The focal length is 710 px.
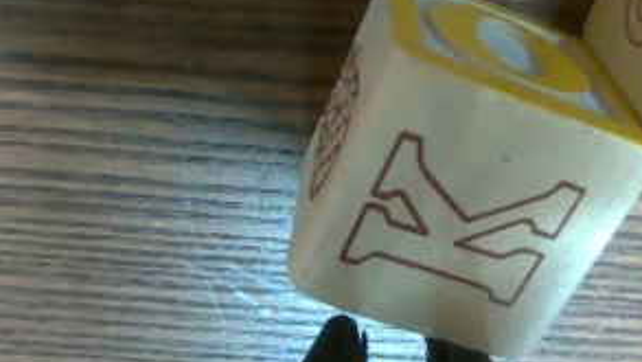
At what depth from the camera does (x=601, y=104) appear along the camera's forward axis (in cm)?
7.2

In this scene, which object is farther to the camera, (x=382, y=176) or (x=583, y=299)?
(x=583, y=299)

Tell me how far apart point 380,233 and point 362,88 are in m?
0.015

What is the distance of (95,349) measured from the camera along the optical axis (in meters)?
0.127

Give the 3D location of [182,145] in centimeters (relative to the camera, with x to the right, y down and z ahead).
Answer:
(-1.9, -0.5, 10.4)

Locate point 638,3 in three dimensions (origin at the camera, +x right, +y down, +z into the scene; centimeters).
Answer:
(3.6, -2.0, 7.5)

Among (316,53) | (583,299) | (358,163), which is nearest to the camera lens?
(358,163)

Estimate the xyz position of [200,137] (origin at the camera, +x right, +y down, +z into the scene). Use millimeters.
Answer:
(-17, -6, 103)

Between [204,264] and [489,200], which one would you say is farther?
[204,264]

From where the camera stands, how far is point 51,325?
124 millimetres

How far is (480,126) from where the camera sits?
6.7 cm

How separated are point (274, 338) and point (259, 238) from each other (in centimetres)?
2.1

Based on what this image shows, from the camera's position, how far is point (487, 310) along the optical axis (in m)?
0.079

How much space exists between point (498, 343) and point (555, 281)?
1.0cm

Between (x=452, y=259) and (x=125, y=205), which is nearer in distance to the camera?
(x=452, y=259)

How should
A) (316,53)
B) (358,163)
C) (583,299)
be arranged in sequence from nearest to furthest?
(358,163), (316,53), (583,299)

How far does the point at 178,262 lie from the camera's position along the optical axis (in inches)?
4.54

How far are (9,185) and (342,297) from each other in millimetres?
58

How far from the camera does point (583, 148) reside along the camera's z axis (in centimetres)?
6.7

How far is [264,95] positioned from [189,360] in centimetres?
5.2

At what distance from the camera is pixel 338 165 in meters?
0.073

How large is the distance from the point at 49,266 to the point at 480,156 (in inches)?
3.03

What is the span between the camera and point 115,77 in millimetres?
99
